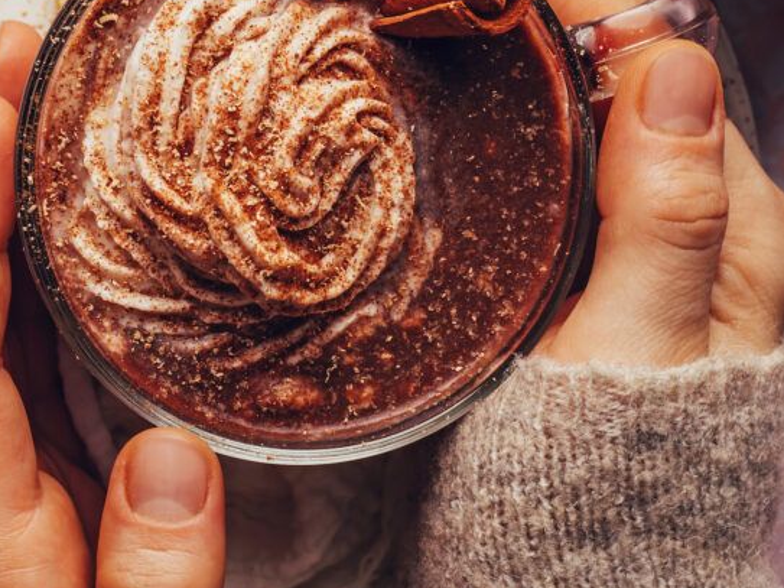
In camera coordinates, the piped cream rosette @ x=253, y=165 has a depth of 297 mm.
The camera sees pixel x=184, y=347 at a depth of 307 mm.
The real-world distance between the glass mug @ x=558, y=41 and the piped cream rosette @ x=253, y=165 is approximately 56 mm.
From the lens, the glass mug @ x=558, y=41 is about 318 mm away.
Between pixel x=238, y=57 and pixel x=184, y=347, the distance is 46 mm.
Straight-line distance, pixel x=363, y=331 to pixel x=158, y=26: 57 mm.
